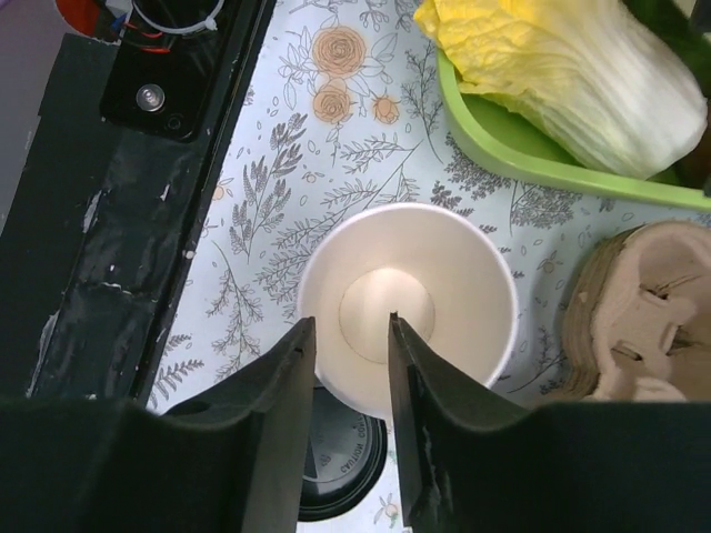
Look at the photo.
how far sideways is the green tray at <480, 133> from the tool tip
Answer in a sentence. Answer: Centering the tool tip on the green tray at <480, 133> calls for a sideways translation of 0.067 metres to the right.
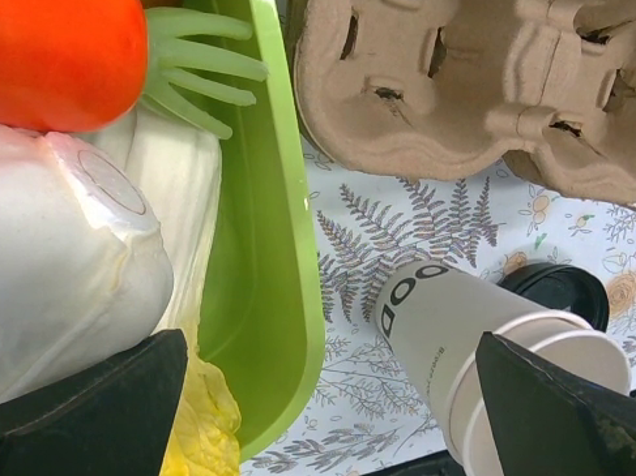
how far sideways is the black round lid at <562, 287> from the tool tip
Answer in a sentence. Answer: Centering the tool tip on the black round lid at <562, 287> calls for a sideways translation of 0.156 metres to the right.
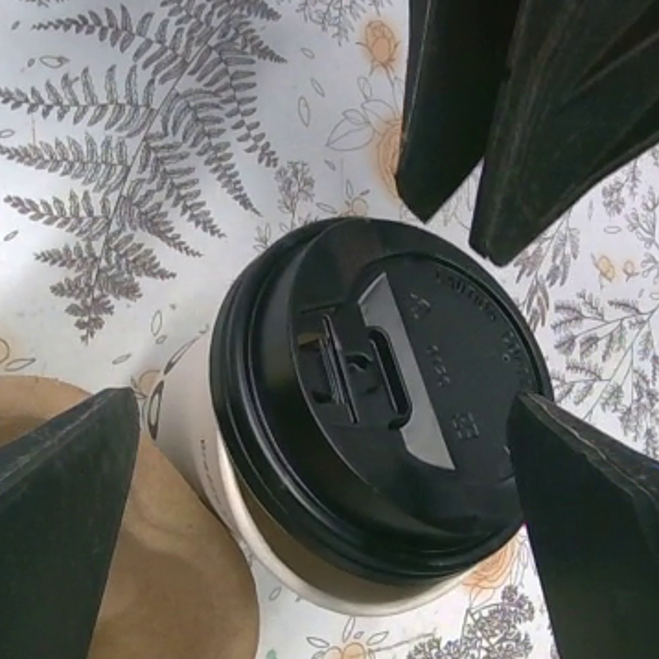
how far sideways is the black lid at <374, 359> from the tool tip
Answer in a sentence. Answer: Centering the tool tip on the black lid at <374, 359> calls for a sideways translation of 0.011 metres to the right.
